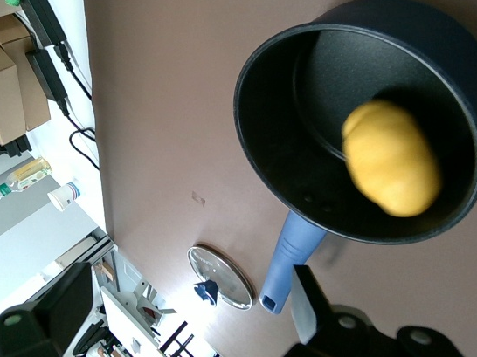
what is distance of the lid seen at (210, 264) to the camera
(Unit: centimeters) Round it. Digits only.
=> 69
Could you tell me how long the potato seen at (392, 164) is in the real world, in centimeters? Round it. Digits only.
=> 9
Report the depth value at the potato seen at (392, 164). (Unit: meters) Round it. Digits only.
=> 0.24
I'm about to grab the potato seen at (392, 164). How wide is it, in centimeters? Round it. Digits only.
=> 6
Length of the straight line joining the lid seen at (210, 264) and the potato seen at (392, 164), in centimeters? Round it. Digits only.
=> 53
